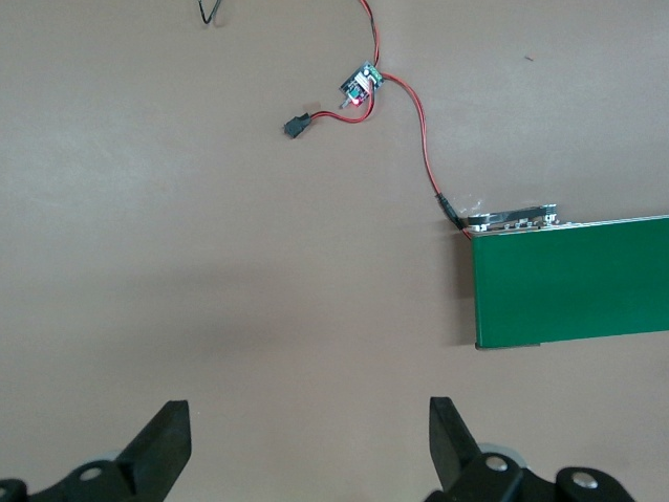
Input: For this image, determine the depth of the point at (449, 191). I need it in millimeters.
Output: 567
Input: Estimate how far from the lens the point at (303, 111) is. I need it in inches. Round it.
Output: 22
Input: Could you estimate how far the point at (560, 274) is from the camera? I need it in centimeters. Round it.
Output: 51
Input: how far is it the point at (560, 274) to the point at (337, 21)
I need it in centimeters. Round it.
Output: 44
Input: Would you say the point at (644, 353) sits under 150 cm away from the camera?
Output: yes
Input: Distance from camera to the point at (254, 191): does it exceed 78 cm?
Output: no
